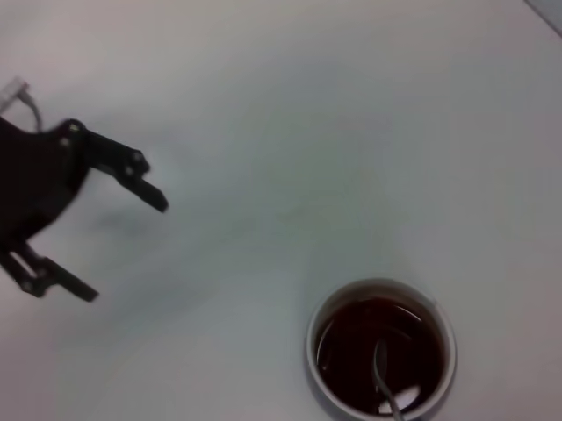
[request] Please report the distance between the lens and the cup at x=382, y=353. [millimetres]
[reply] 357
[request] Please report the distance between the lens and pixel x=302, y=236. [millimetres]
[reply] 400
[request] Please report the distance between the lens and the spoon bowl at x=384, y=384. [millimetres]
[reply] 348
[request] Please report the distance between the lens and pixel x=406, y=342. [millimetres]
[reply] 358
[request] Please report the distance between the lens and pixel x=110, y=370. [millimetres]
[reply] 379
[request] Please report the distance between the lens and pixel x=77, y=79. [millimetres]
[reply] 485
